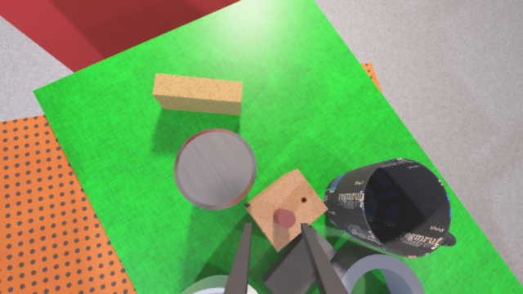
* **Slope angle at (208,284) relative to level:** 88°
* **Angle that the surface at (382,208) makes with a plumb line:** 7°
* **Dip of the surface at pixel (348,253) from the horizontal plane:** 90°
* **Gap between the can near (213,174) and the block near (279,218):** 1.1 cm
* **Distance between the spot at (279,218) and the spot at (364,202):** 16.4 cm
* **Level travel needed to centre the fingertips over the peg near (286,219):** 1.7 cm
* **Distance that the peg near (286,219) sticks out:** 2.7 cm
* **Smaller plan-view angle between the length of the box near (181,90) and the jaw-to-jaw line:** 3°
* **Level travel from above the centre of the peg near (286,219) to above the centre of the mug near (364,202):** 11.0 cm
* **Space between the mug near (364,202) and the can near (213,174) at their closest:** 9.8 cm
